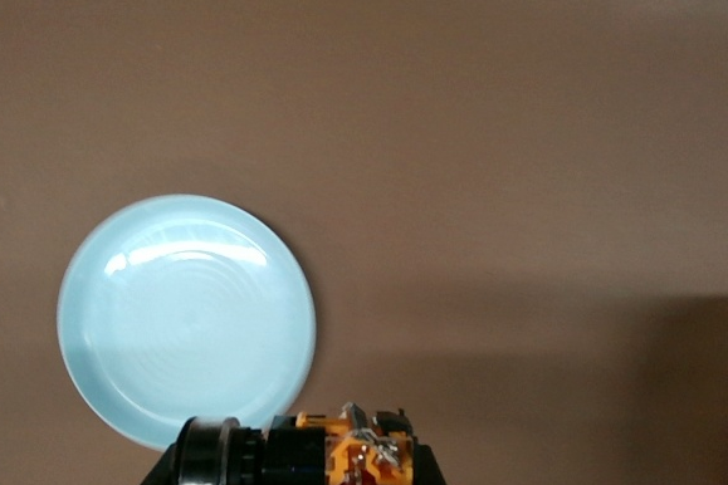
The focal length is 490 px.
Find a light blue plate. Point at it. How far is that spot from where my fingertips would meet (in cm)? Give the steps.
Where the fingertips would meet: at (299, 481), depth ≈ 16.4 cm
Light blue plate: at (187, 309), depth ≈ 36.0 cm
Ahead = object depth - fingertip depth = 36.0 - 16.4 = 19.6 cm
Right of the fingertips ≈ -9.4 cm
Down from the fingertips ≈ -5.3 cm
Total distance = √(ahead² + right² + down²) = √(19.6² + (-9.4)² + (-5.3)²) = 22.4 cm
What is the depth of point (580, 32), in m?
0.345
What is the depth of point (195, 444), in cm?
13.8
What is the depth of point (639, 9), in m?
0.343
